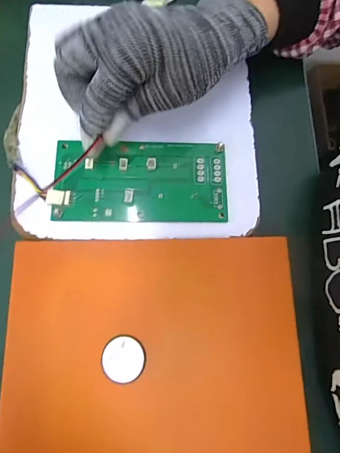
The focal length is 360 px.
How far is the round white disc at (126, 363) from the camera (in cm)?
24.2
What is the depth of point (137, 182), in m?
0.277
